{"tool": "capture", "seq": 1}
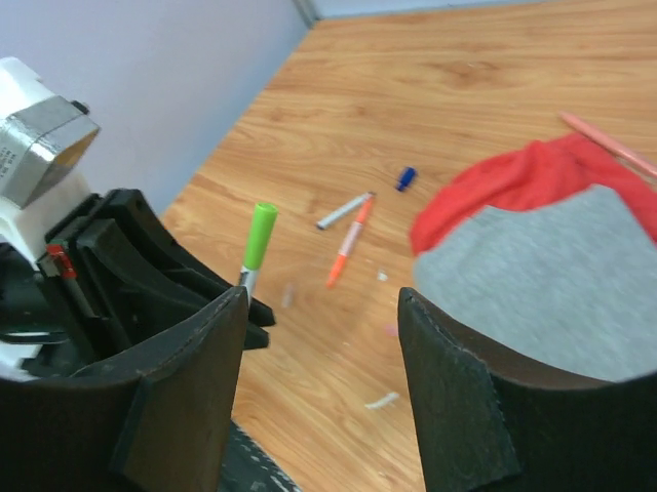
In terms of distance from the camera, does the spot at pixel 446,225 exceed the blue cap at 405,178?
No
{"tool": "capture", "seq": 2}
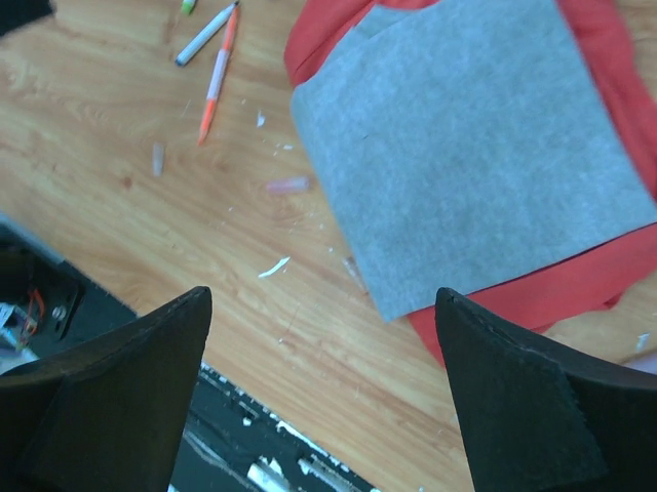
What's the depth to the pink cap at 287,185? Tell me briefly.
34.1 centimetres or so.
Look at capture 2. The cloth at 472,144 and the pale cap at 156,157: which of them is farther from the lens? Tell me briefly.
The pale cap is further away.
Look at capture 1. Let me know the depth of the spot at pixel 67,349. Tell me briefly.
I'd estimate 23.5 centimetres.
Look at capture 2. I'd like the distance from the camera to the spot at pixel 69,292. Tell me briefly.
Depth: 43.9 centimetres.
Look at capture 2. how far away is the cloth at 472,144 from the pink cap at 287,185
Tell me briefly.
Around 15.5 centimetres.
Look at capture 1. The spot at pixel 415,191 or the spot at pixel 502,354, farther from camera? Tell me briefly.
Farther: the spot at pixel 415,191
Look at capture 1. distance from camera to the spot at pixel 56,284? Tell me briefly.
I'd say 19.9 centimetres.
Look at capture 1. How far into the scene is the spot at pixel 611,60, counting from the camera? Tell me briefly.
Around 46.6 centimetres.
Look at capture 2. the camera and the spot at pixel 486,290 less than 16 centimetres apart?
No
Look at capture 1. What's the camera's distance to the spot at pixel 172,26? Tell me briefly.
Looks like 72.0 centimetres.
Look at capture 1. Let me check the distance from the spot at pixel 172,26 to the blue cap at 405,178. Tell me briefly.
53.7 centimetres
